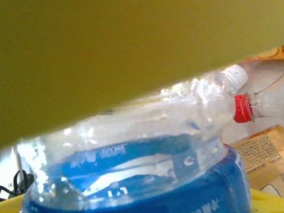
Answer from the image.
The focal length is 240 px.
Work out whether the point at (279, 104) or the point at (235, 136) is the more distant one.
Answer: The point at (235, 136).
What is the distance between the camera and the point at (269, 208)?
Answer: Approximately 6.9cm.
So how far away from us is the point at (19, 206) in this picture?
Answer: Approximately 7.4cm.
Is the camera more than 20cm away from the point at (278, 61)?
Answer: Yes.
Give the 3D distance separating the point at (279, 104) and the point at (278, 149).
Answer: Approximately 6.1cm.
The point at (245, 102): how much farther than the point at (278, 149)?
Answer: Approximately 5.8cm.
